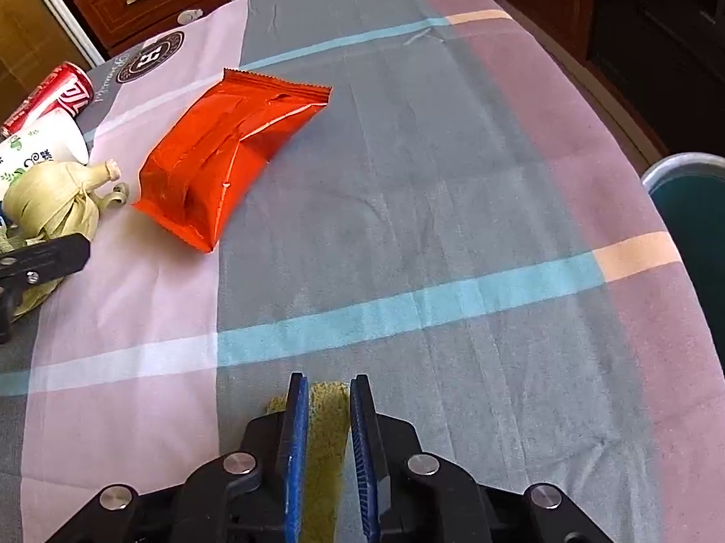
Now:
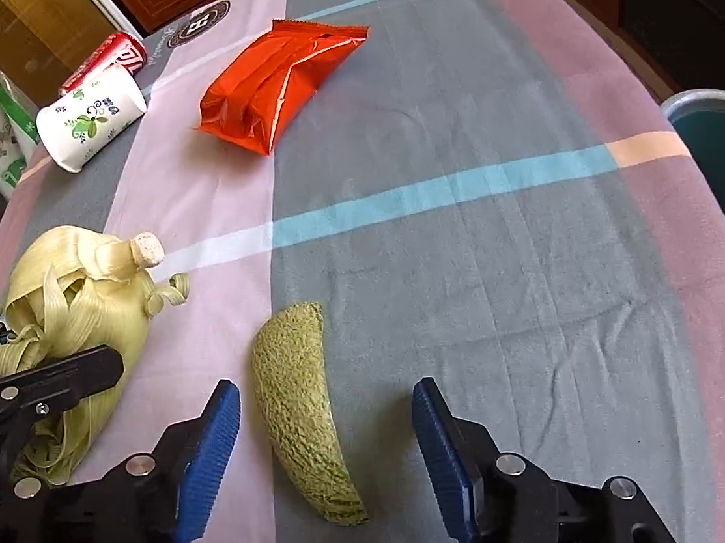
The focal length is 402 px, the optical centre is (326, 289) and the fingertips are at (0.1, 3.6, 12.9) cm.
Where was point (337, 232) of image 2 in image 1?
[288, 355]
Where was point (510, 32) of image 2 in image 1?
[491, 98]
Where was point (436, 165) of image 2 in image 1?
[401, 277]
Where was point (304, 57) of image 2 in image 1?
[255, 129]
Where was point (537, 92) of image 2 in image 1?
[520, 181]
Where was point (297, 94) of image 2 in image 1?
[246, 170]
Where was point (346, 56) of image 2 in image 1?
[304, 123]
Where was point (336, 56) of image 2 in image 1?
[292, 125]
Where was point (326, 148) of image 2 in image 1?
[277, 245]
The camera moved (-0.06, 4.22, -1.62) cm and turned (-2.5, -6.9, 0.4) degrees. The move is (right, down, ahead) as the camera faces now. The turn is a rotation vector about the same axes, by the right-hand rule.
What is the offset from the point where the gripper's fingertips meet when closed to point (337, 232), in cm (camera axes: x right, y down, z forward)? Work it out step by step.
Same point in image 1: (288, 355)
Lens distortion: small
Corrected for the turn = (288, 355) rotated by (2.5, 6.9, -0.4) degrees = (337, 337)
Shift in y = 337 - 232 = 105 px
Pixels from centre = 337 - 289 = 48 px
Depth = (focal length · move down - pixels from centre · move ahead) / shift = (402 · 4.22 - 48 · (-1.62)) / 105 = (1696.44 - (-77.76)) / 105 = 1774.2 / 105 = 16.9 cm
Right of the camera = (x - centre x) · depth / focal length = (337 - 326) · 16.9 / 402 = 0.5 cm
Down from the camera = (y - centre y) · depth / focal length = (232 - 289) · 16.9 / 402 = -2.4 cm
From the fingertips = (right, down, depth) - fingertips = (0.5, -2.4, 16.9) - (0.1, 3.6, 12.9) = (0.4, -6.0, 4.0) cm
Between the fingers? no
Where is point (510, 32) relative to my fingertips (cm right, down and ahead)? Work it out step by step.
Same point in image 1: (491, 98)
Lens distortion: too large to triangulate
Depth by eye ≈ 18.4 cm
Right of the camera ≈ 10.9 cm
Down from the camera ≈ -15.3 cm
From the fingertips = (right, down, depth) - fingertips = (10.9, -15.3, 18.4) - (0.1, 3.6, 12.9) = (10.8, -18.9, 5.5) cm
Between the fingers? no
